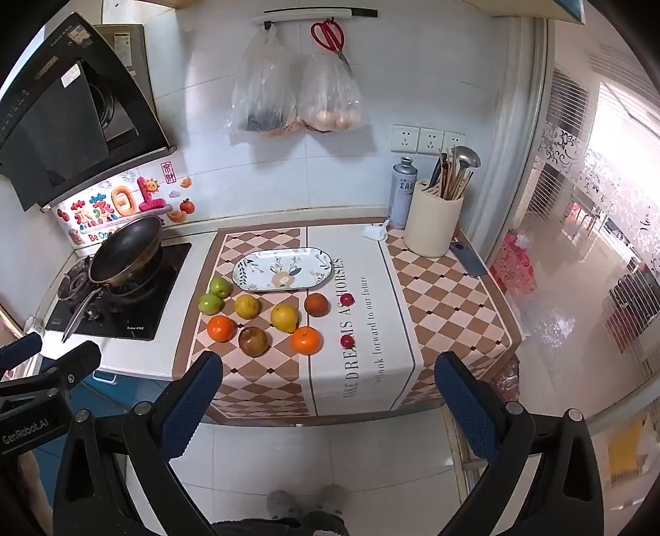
<question>please estimate depth for point (373, 146)
A) 70.3 cm
B) 45.6 cm</question>
<answer>A) 70.3 cm</answer>
<question>What depth does the camera see point (278, 447) at?
A) 202.4 cm
B) 100.7 cm</question>
<answer>B) 100.7 cm</answer>
<question>Does point (493, 245) appear deeper in the image than point (292, 349)?
A) No
B) Yes</question>
<answer>B) Yes</answer>
